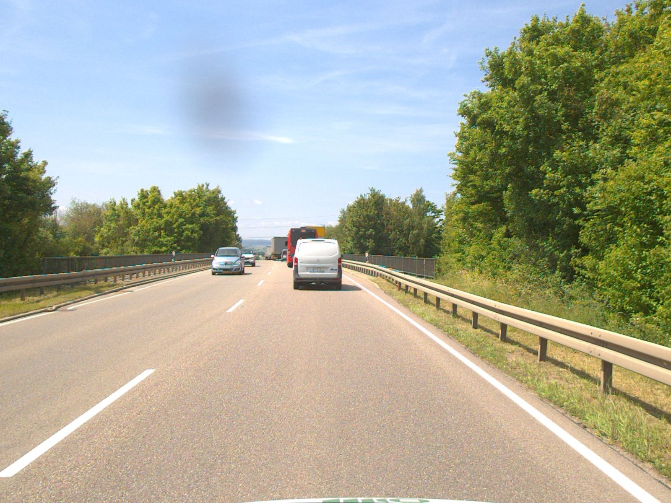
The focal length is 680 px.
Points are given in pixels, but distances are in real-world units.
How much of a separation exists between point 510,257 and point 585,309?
1176 cm

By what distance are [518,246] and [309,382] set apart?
1441 centimetres

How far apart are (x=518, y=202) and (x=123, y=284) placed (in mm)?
15468

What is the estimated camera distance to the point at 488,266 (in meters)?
25.5

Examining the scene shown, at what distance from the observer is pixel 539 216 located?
18.3m

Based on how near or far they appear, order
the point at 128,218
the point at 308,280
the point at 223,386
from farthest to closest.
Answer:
1. the point at 128,218
2. the point at 308,280
3. the point at 223,386

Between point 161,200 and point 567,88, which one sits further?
point 161,200

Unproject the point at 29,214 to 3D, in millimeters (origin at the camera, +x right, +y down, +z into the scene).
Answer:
(-12695, -1466, 28184)

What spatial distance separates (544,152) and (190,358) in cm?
1039

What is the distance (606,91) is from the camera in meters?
16.3

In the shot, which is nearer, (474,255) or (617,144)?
(617,144)

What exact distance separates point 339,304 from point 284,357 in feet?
31.1

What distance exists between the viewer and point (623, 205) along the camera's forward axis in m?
12.6

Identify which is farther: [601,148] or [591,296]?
[601,148]

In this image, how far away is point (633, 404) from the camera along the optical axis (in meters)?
6.82

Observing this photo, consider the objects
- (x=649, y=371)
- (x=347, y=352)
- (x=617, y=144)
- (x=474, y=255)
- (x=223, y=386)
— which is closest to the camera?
(x=649, y=371)

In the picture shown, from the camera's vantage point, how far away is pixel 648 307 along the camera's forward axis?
11.8m

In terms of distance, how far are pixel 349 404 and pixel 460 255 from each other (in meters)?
22.2

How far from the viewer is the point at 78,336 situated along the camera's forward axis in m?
11.9

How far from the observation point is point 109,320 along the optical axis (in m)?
14.6

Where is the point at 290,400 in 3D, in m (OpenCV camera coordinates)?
(-0.46, 1.45, 6.91)

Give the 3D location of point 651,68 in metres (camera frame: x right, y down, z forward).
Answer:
(4.99, -2.75, 10.64)

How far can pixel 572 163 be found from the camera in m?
15.0
